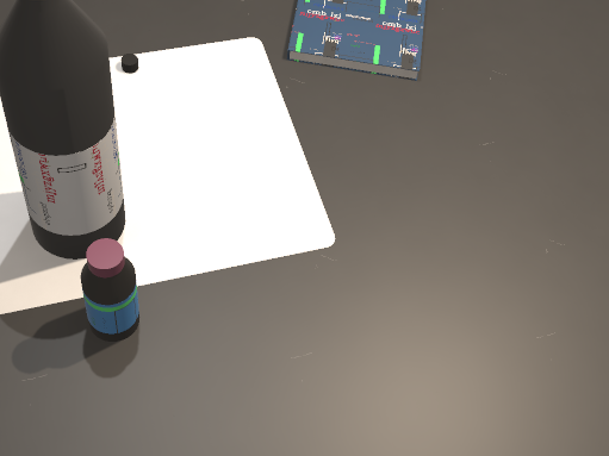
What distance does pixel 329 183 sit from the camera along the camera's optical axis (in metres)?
0.997

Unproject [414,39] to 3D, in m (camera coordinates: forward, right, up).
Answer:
(1.104, 0.124, 0.213)

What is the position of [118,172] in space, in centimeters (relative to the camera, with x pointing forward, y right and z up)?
(87.3, -16.5, 5.0)

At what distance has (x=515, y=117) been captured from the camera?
3.518ft

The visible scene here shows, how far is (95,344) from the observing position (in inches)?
34.33

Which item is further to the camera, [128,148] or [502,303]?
[128,148]

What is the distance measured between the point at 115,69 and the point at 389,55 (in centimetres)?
30.1

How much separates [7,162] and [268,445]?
39.1 centimetres

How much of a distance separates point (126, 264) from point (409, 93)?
41.2 centimetres

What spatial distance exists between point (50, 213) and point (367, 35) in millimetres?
431

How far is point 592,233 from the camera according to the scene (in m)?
0.991

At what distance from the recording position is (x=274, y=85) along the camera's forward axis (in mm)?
1067

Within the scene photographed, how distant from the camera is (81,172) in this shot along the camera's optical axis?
81.8cm

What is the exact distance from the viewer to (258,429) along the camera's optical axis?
840 millimetres

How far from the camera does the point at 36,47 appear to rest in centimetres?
71.4
